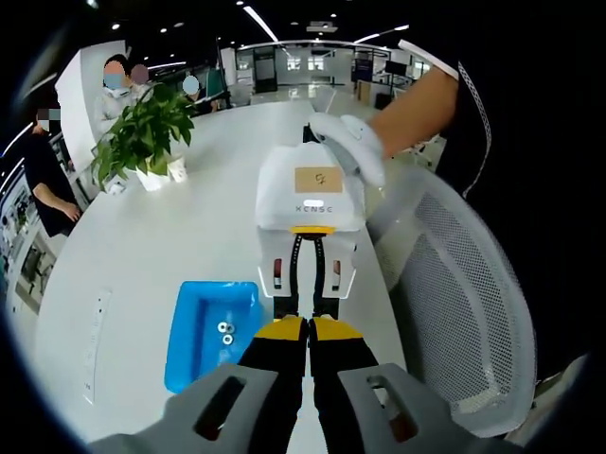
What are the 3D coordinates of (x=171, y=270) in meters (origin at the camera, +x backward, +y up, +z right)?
(-0.321, -0.080, -0.264)

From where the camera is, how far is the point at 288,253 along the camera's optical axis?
6.60 inches

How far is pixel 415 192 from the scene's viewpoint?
306 millimetres

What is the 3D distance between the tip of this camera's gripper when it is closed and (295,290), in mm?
54

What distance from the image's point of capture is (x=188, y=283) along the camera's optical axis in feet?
0.812

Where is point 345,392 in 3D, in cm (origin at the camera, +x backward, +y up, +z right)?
(-4.5, -5.0, 1.2)

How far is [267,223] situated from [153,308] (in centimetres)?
32.8

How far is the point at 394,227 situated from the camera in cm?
36.0

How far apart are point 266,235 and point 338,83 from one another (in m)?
6.106

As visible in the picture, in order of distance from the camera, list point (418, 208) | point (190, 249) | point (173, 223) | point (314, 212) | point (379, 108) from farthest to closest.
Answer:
point (379, 108)
point (173, 223)
point (190, 249)
point (418, 208)
point (314, 212)

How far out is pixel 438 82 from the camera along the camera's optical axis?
0.612 ft

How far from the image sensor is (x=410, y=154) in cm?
220.8

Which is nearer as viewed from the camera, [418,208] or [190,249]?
[418,208]

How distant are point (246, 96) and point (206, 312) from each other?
4709mm

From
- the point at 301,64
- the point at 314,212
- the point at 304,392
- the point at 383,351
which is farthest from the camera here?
the point at 301,64

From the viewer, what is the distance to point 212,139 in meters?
0.814

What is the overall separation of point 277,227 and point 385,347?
24.1cm

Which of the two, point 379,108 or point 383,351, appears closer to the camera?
point 383,351

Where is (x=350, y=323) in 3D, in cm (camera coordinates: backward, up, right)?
(-26.1, -13.5, 6.3)

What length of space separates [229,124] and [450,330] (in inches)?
49.70

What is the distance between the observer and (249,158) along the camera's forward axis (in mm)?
625

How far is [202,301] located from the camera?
0.275m

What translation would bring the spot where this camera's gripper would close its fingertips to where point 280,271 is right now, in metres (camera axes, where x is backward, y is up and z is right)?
(-0.053, 0.022, -0.026)

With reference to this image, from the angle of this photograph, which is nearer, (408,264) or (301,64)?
(408,264)

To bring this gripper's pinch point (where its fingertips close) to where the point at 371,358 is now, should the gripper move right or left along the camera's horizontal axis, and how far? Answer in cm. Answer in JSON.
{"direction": "right", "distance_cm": 2.2}

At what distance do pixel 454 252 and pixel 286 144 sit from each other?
650 mm

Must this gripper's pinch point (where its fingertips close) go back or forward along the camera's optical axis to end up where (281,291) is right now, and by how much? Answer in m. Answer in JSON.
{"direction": "forward", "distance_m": 0.052}
